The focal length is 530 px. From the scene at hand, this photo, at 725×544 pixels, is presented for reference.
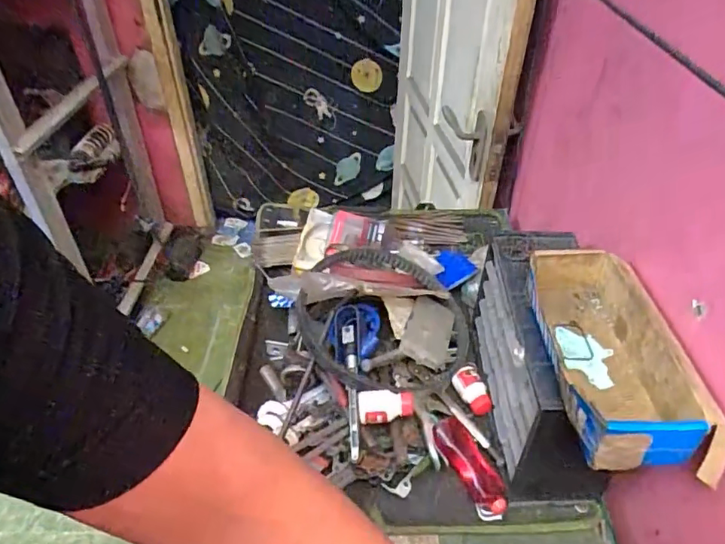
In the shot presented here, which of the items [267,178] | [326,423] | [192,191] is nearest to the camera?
[326,423]

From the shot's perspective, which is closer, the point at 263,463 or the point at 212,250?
the point at 263,463

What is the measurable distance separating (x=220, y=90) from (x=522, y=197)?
57.62 inches

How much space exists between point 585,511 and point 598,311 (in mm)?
254

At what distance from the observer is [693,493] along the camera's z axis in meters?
0.500

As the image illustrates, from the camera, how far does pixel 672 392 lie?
0.488 m

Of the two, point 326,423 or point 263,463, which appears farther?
point 326,423

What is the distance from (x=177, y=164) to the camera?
2.062 meters

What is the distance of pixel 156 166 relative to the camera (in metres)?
2.060

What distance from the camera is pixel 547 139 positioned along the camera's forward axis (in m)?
0.929

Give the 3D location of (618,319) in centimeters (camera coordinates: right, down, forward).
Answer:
(29.8, 5.6, 59.7)

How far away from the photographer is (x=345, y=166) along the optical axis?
2.241 meters

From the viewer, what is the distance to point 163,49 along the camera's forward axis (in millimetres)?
1687

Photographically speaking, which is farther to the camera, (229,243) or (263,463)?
(229,243)

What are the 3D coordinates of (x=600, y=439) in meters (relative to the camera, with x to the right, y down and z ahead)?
(0.206, 0.145, 0.444)

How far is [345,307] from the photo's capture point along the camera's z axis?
787mm

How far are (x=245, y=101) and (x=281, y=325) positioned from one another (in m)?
1.582

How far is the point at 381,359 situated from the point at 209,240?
161.6 cm

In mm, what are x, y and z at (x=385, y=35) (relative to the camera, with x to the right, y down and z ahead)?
(86, -878, 1953)

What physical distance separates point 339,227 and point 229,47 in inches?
49.84

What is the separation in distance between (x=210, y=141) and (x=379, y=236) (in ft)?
4.541

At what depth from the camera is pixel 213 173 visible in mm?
2209

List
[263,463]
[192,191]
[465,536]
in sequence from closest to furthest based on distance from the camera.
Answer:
[263,463]
[465,536]
[192,191]
